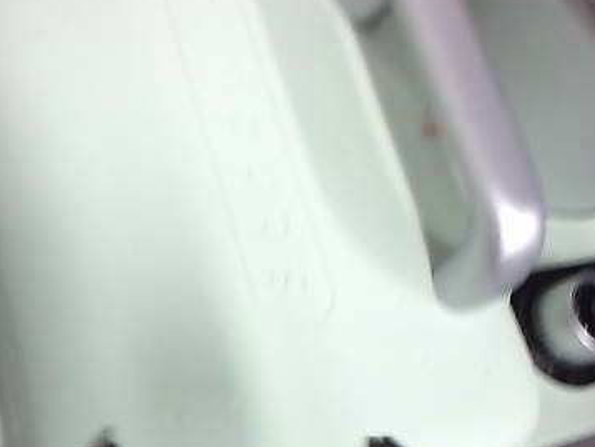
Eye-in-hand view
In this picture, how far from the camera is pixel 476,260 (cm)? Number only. 23.6
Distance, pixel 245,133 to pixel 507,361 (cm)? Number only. 11.4
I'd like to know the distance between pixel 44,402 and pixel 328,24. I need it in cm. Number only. 16.7
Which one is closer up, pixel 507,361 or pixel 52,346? pixel 52,346
